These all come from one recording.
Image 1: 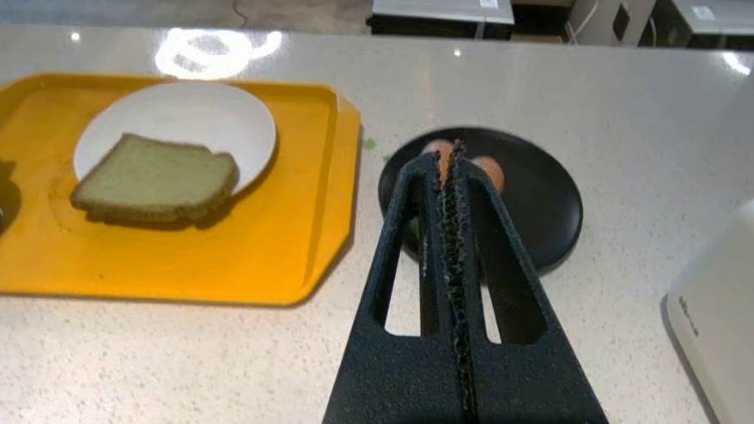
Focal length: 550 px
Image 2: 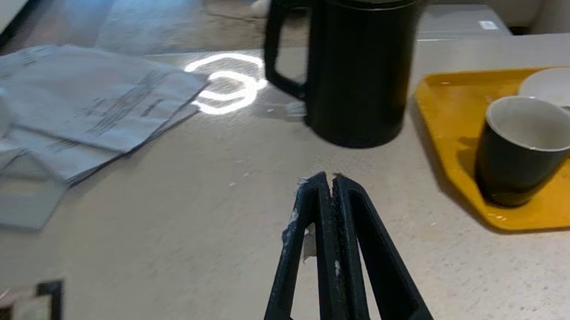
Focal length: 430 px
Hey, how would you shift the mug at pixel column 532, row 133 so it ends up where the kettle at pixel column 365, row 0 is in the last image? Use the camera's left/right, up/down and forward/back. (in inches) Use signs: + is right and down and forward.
-7.8, -5.0, -1.8
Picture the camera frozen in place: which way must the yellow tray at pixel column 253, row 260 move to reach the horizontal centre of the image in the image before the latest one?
right
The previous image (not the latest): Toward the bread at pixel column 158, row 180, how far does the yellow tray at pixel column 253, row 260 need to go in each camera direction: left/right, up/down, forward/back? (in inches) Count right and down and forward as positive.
-3.8, -3.0, +0.6
